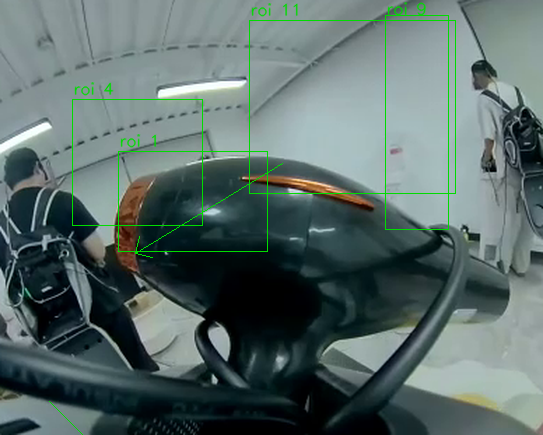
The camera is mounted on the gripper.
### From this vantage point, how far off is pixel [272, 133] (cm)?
~421 centimeters

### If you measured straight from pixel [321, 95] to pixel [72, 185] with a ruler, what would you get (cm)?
~445 centimeters

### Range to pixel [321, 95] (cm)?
~307 centimeters

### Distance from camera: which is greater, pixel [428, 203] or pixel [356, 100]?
pixel [356, 100]

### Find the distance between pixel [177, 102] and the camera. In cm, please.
~333 centimeters

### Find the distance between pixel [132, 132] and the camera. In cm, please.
~347 centimeters

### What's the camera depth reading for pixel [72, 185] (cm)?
~304 centimeters

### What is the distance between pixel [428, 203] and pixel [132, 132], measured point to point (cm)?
~475 centimeters

